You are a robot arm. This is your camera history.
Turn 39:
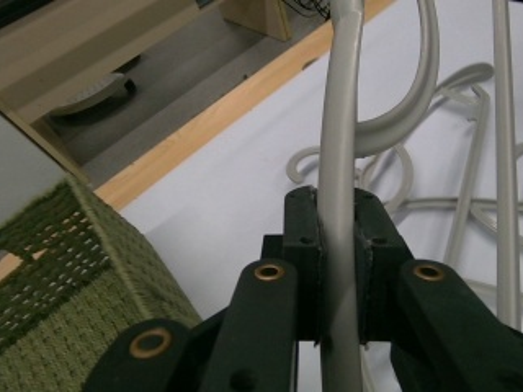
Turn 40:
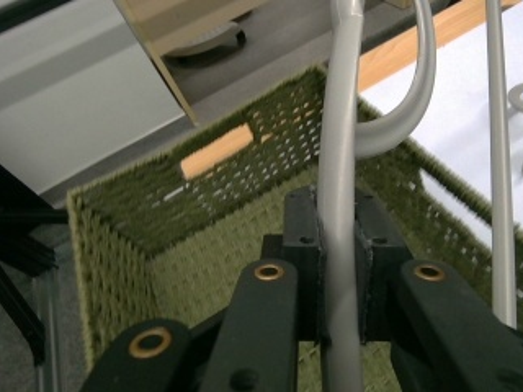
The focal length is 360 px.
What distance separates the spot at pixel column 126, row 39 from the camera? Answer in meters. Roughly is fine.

roughly 1.2 meters

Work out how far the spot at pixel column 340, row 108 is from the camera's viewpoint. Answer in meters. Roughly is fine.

roughly 0.1 meters

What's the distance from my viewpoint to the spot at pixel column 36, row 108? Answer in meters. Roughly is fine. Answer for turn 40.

roughly 1.3 meters

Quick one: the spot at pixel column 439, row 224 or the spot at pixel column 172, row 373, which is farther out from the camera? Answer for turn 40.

the spot at pixel column 439, row 224

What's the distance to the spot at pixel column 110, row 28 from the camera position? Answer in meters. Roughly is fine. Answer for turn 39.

roughly 1.3 meters

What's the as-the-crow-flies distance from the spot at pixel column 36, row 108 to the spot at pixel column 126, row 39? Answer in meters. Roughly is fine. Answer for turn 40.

roughly 0.4 meters

